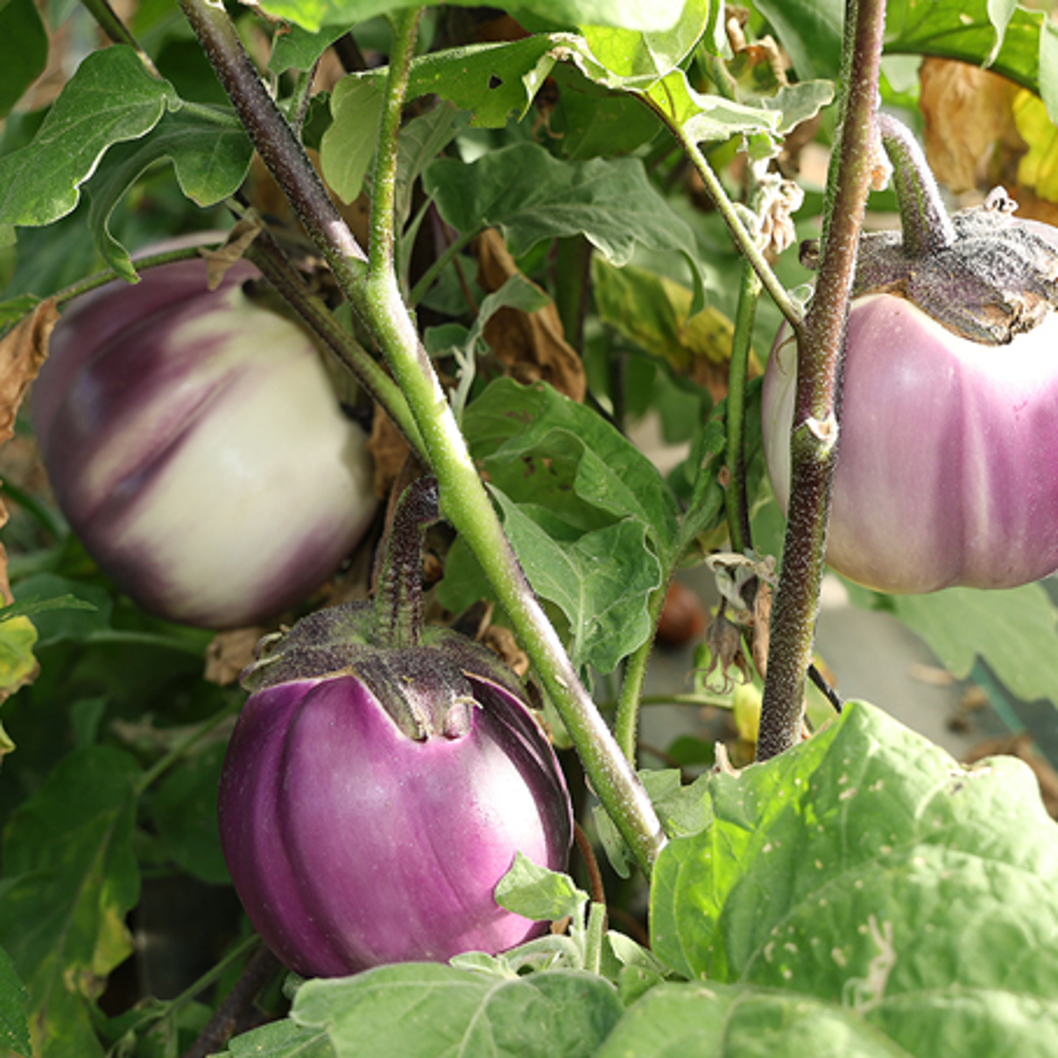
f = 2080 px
Where along the depth axis is the round purple eggplant at (982, 418), counting from the camera? Tell me briefly.

51.8 cm or so.

Where along the depth axis is the white and purple eggplant at (388, 784), counting from the camera? Tell me briefly.

53.9 cm or so.

Where along the depth axis is the surface at (311, 784), counting from the camera? Tell me briefly.

54.2 cm or so.

Where along the depth axis is the surface at (900, 905), counting from the camera? Tell me briefly.

46.0 cm or so.

